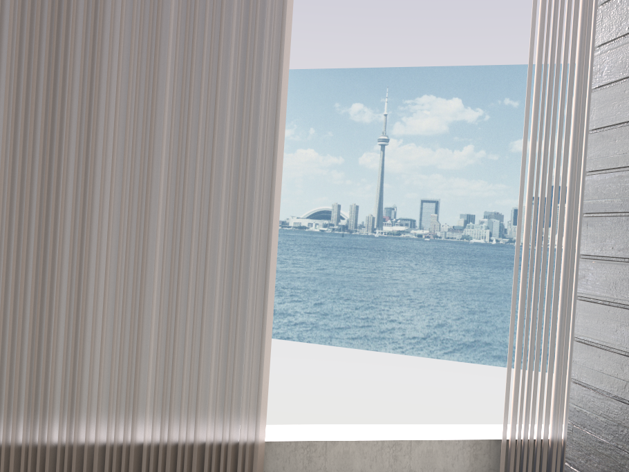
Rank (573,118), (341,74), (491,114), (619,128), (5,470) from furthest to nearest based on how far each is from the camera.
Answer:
(341,74), (491,114), (573,118), (5,470), (619,128)

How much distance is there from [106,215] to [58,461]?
0.82 metres

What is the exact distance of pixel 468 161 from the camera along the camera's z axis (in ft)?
99.8

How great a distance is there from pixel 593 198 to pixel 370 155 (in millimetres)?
30462

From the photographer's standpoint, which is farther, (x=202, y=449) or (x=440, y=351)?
(x=440, y=351)

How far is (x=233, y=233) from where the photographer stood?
213cm

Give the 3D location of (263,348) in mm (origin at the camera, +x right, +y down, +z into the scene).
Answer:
(-179, 392, 2131)

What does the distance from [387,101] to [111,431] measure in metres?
30.9

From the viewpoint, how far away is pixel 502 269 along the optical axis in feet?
97.9

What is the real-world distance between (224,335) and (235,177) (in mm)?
546

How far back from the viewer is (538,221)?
2384 millimetres

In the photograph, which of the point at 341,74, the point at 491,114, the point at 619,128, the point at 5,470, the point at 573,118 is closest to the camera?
the point at 619,128

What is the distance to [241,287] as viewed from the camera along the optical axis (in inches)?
83.0

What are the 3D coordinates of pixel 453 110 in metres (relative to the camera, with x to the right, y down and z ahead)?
(6.95, -6.28, 30.66)

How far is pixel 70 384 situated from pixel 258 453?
2.21 ft

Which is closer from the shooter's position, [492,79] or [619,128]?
[619,128]

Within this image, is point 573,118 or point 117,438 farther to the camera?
point 573,118

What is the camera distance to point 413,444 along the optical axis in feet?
7.68

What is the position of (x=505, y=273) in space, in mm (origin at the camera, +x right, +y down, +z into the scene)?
(9292, 1816, 29798)

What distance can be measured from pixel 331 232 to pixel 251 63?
30.4 m

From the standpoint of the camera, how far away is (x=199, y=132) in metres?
2.07

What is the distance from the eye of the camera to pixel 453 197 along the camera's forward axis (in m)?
30.6

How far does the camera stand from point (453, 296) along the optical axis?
30535 mm
